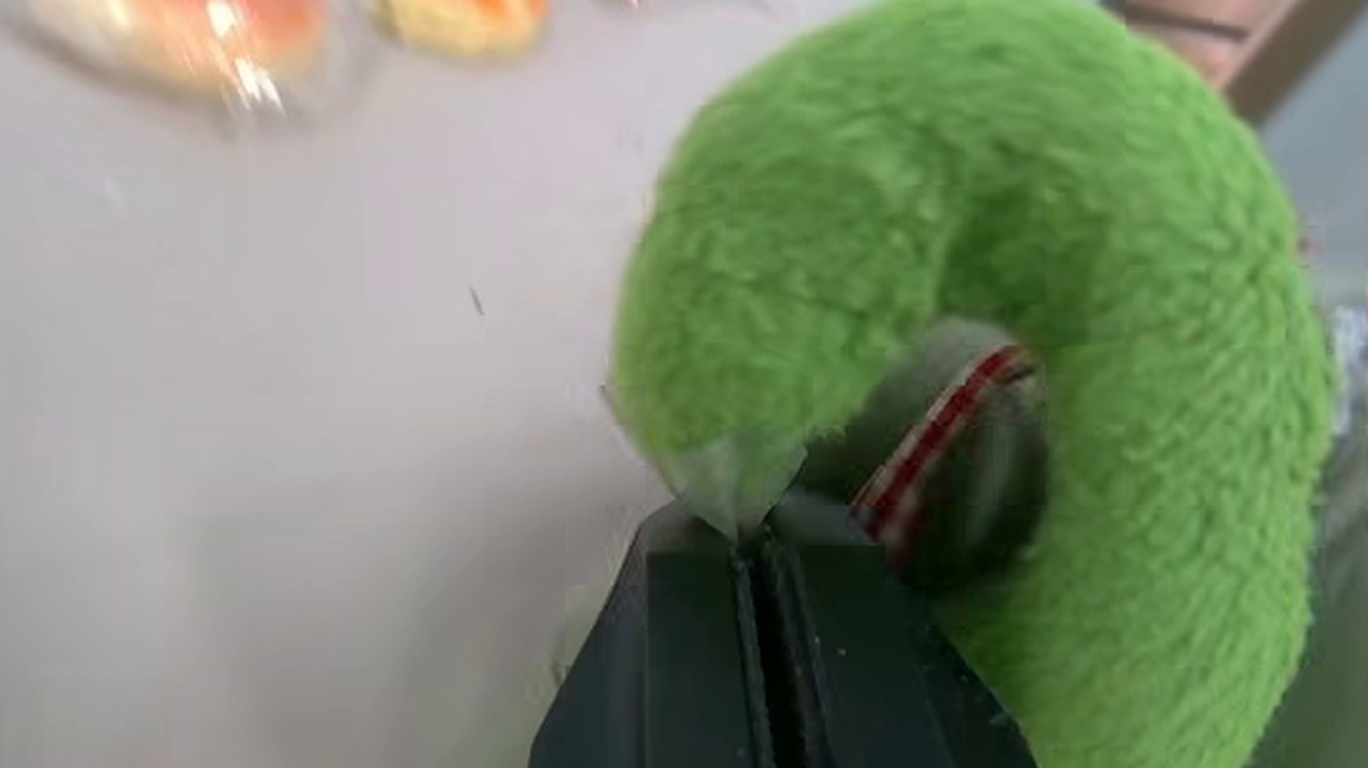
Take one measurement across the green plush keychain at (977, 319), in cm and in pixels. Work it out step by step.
Actual size ~ 6.1 cm
Endpoints: (729, 90), (1306, 623)
Size in pixels = sqrt((1306 - 729)**2 + (623 - 90)**2) = 786 px
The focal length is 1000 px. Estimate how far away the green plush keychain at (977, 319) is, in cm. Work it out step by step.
Distance = focal length * actual size / size in pixels = 1000 * 6.1 / 786 = 7.8 cm
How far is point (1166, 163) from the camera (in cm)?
6.9
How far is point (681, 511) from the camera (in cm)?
8.1
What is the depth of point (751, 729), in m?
0.07
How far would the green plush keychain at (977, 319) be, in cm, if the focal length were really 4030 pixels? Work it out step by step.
Distance = focal length * actual size / size in pixels = 4030 * 6.1 / 786 = 31.3 cm
